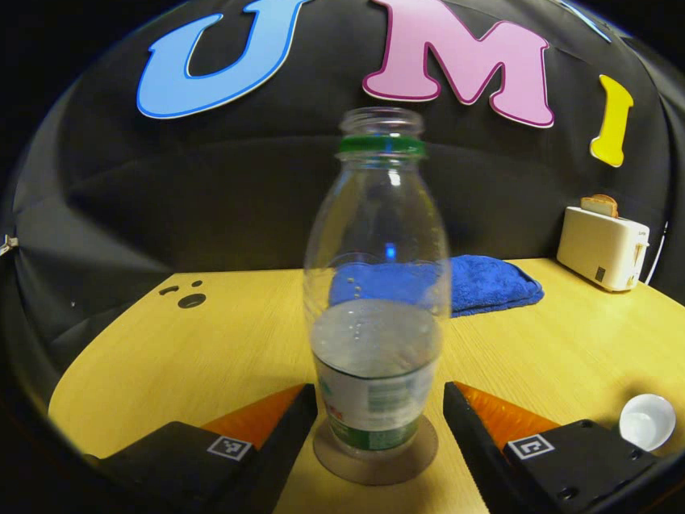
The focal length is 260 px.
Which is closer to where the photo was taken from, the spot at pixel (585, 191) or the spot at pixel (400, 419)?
the spot at pixel (400, 419)
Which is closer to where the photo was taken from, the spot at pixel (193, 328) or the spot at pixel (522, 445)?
the spot at pixel (522, 445)
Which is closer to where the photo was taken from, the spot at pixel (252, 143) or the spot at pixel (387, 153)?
the spot at pixel (387, 153)
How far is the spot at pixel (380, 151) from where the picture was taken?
8.6 centimetres
